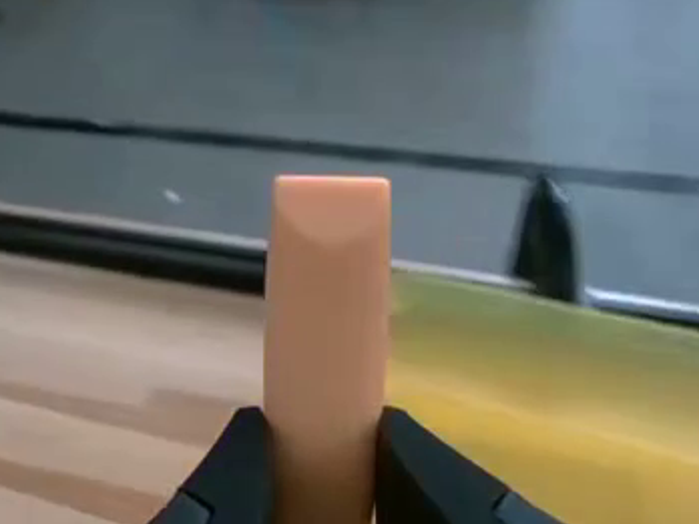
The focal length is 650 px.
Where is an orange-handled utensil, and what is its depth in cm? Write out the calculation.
Position in the image: (328, 282)
Edges: (269, 428), (373, 431)
Size in the image = sqrt((373 - 269)^2 + (431 - 428)^2) = 104 px
True size ≈ 1.5 cm
Depth = focal length * true size / size in the image = 650 * 1.5 / 104 = 9.4 cm
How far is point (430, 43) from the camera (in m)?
2.282
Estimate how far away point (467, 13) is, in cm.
239.8
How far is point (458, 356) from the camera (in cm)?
29.0
